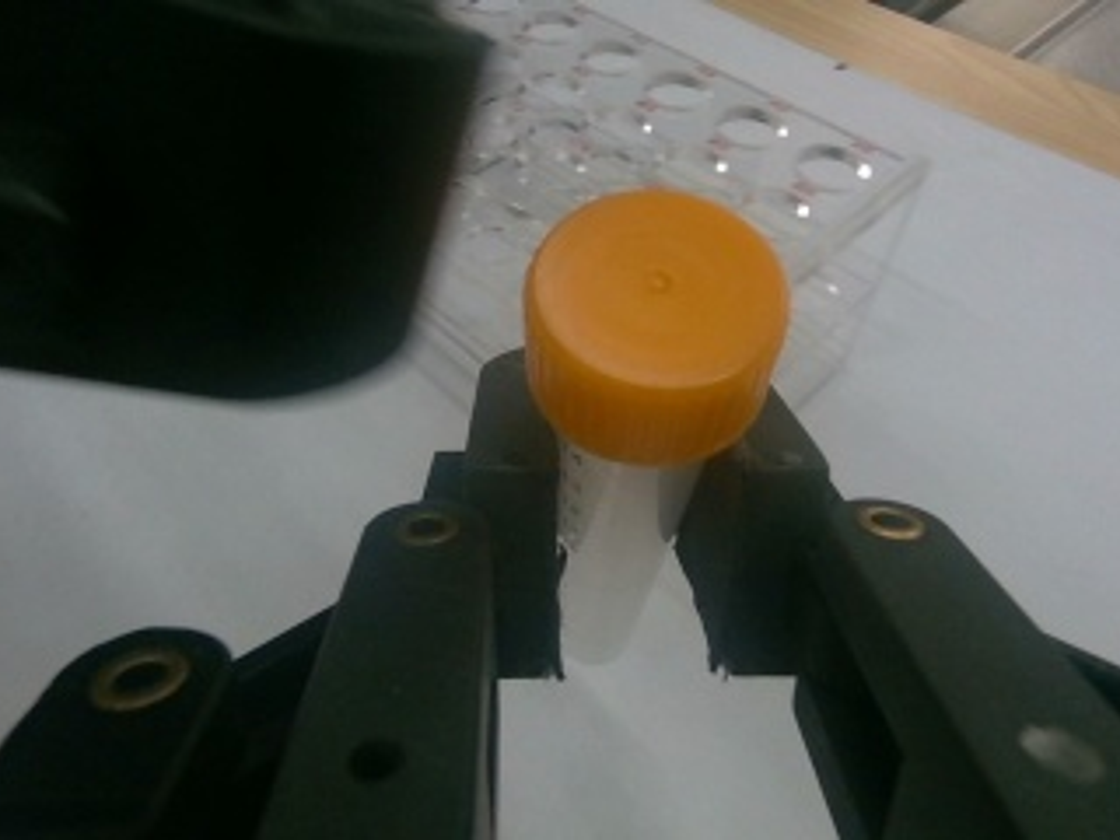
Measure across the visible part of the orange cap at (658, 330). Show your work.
Physical size: about 2.3 cm
Edge pixels: (658, 190), (658, 463)
Size in the image = 463 - 190 = 273 px
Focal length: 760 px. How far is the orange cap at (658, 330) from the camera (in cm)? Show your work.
Depth = focal length * physical size / size in the image = 760 * 2.3 / 273 = 6.4 cm
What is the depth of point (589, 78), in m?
0.205
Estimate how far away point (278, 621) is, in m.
0.188
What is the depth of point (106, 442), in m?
0.220
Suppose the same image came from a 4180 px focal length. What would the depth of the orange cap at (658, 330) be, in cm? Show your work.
Depth = focal length * physical size / size in the image = 4180 * 2.3 / 273 = 35.2 cm
